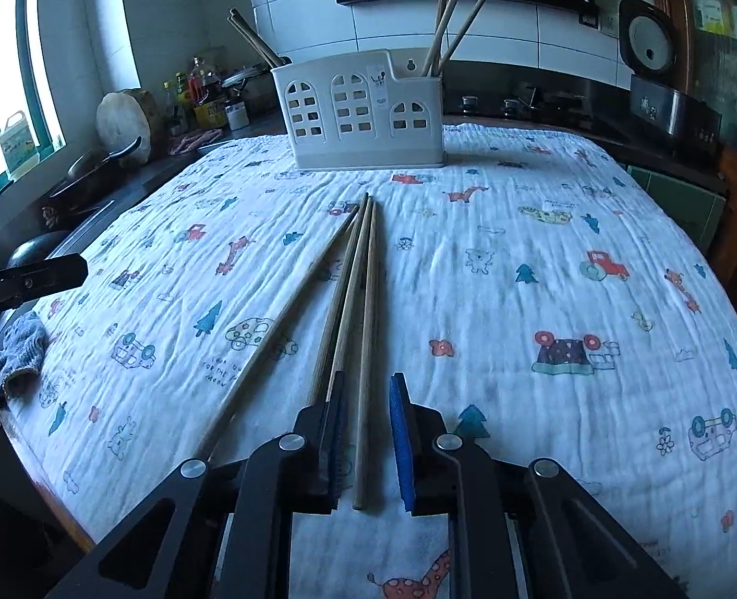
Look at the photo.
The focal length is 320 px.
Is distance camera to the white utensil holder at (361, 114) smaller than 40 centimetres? yes
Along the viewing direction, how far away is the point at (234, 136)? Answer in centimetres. 77.3 centimetres
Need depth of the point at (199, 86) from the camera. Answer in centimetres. 78.3 centimetres
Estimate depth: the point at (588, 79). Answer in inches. 29.1 inches
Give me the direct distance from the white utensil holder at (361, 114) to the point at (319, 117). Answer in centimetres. 5.2 centimetres
